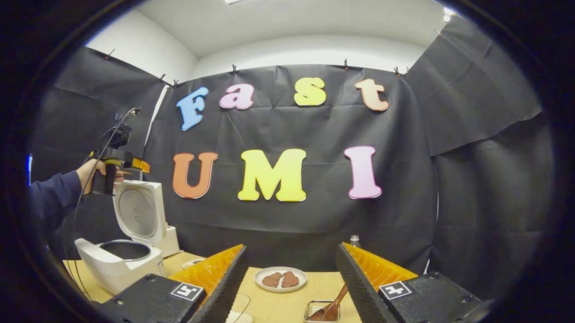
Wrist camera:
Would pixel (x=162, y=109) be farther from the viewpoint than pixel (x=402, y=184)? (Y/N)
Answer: Y.
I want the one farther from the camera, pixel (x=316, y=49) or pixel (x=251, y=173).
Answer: Pixel (x=316, y=49).
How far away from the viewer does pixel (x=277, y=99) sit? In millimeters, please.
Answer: Approximately 1060 mm.
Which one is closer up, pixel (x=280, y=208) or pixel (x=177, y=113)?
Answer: Pixel (x=280, y=208).
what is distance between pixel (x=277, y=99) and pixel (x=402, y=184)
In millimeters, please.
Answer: Approximately 921 mm.
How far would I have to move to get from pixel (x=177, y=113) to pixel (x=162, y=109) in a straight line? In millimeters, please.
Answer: Approximately 165 mm.
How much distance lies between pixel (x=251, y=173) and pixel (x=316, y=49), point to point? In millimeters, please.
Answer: Approximately 1928 mm.
